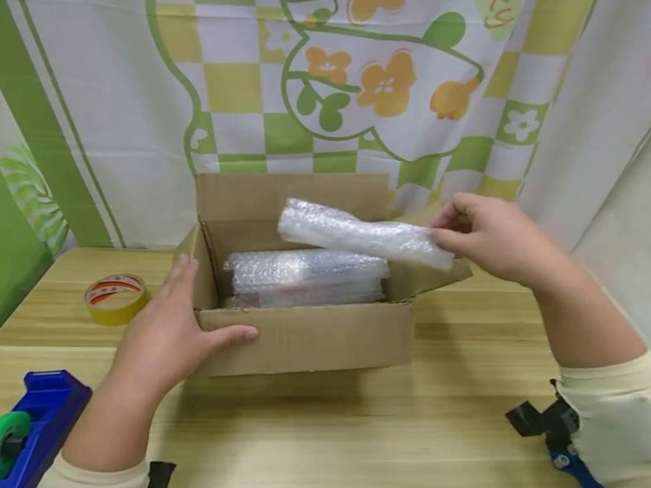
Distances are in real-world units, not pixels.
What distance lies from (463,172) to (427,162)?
8.0 cm

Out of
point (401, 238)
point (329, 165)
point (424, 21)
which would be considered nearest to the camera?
point (401, 238)

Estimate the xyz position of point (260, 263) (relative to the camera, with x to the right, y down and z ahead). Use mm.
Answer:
(-90, 31, 553)

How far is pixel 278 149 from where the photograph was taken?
619mm

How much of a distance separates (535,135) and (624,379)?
443mm

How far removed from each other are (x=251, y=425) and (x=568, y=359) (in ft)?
1.24

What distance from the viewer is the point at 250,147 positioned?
0.61 meters

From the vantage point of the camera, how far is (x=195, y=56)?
510mm

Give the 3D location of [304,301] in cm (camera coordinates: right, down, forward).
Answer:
(-3.0, 9.1, 56.0)

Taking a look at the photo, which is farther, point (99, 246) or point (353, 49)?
point (99, 246)

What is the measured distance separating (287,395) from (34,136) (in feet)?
1.88

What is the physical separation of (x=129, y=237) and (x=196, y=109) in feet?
1.12

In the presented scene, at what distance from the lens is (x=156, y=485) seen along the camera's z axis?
14.64 inches

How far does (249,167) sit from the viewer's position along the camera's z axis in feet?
2.07

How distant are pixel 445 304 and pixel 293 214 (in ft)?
1.24

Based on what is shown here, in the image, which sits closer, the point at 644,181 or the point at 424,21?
the point at 424,21

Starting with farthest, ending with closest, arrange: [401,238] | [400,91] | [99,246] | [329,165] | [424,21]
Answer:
1. [99,246]
2. [329,165]
3. [400,91]
4. [424,21]
5. [401,238]

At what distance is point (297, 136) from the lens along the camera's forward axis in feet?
1.95

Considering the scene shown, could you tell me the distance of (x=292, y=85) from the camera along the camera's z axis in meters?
0.55

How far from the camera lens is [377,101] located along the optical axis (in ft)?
1.88

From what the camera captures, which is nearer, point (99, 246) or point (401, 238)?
point (401, 238)

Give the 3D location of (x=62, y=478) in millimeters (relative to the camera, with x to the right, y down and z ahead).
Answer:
(-206, 204, 317)

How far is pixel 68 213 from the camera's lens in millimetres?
727
